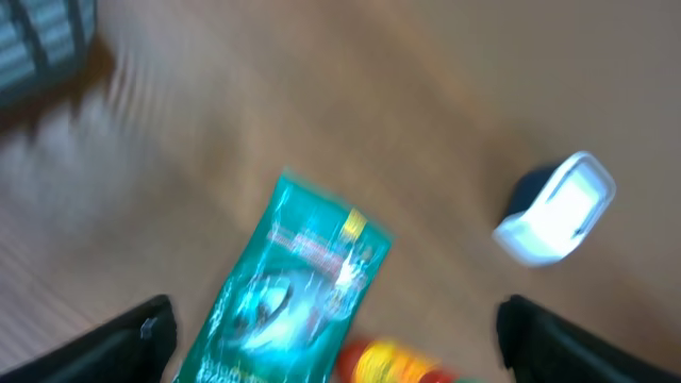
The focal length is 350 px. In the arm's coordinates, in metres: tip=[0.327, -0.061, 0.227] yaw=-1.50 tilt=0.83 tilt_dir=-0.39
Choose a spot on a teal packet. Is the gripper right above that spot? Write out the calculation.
Teal packet: at (275, 328)
Spot straight below the gripper: (220, 293)
Error right in the picture ≈ 0.048 m
Error up in the picture ≈ -0.029 m
Picture right, in the arm's axes = (cos(yaw), sin(yaw)) = (cos(-1.50), sin(-1.50)) = (0.071, -0.997)
Picture up, in the arm's axes = (-sin(yaw), cos(yaw)) = (0.997, 0.071)
Move = error right * picture right + error up * picture up = 0.048 * (0.071, -0.997) + (-0.029) * (0.997, 0.071) = (-0.026, -0.050) m
New position = tip + move = (0.327, -0.061) + (-0.026, -0.050) = (0.301, -0.111) m
Length of the move = sqrt((-0.026)^2 + (-0.050)^2) = 0.056 m
Lined up (within 0.02 m)? 0.056 >= 0.02, so no
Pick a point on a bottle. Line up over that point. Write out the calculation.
Bottle: at (377, 361)
Spot straight below the gripper: (220, 293)
Error right in the picture ≈ 0.125 m
Error up in the picture ≈ -0.055 m
Picture right, in the arm's axes = (cos(yaw), sin(yaw)) = (cos(-1.50), sin(-1.50)) = (0.071, -0.997)
Picture up, in the arm's axes = (-sin(yaw), cos(yaw)) = (0.997, 0.071)
Move = error right * picture right + error up * picture up = 0.125 * (0.071, -0.997) + (-0.055) * (0.997, 0.071) = (-0.046, -0.129) m
New position = tip + move = (0.327, -0.061) + (-0.046, -0.129) = (0.281, -0.190) m
Length of the move = sqrt((-0.046)^2 + (-0.129)^2) = 0.137 m
Lined up to begin with (within 0.02 m)? 0.137 >= 0.02, so no
